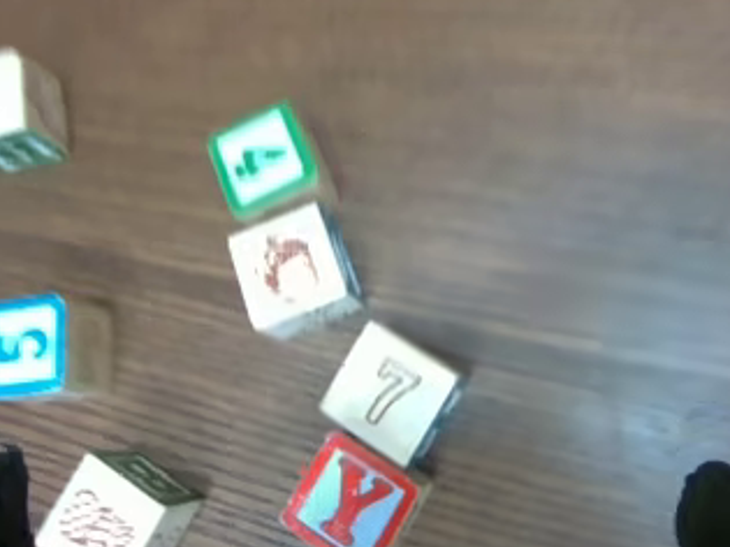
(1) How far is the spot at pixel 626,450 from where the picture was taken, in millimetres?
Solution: ~225 millimetres
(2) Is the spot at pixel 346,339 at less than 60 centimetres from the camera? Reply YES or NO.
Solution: YES
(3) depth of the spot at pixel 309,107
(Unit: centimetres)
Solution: ~27 centimetres
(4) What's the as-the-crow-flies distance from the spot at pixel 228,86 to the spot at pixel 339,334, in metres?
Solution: ~0.10 metres
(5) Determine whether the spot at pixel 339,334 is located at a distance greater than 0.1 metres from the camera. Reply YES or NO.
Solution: YES
